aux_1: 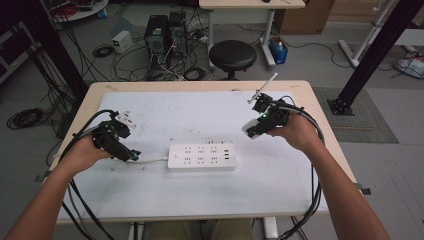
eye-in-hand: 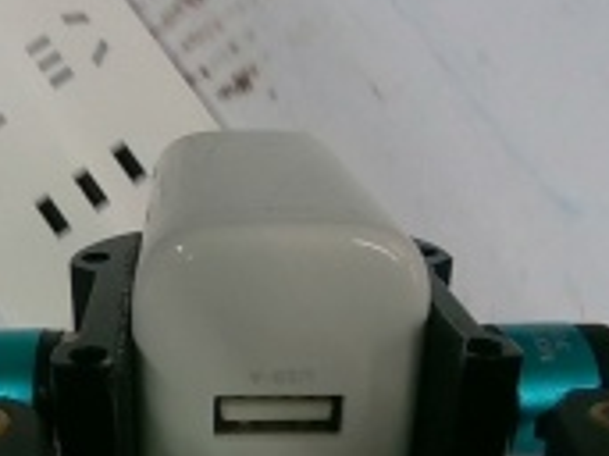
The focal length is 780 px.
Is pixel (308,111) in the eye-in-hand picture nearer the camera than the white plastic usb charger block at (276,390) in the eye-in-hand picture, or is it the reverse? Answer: white plastic usb charger block at (276,390) in the eye-in-hand picture
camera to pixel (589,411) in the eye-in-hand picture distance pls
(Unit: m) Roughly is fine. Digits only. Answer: 0.08
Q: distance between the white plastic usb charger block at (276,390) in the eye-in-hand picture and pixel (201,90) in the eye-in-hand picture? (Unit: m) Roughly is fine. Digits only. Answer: 0.20
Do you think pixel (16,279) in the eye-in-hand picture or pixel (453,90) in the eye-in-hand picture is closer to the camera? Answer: pixel (16,279) in the eye-in-hand picture
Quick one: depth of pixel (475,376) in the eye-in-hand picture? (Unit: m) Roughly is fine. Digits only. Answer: 0.08
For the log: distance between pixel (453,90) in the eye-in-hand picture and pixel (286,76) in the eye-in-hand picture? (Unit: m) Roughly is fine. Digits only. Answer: 0.06
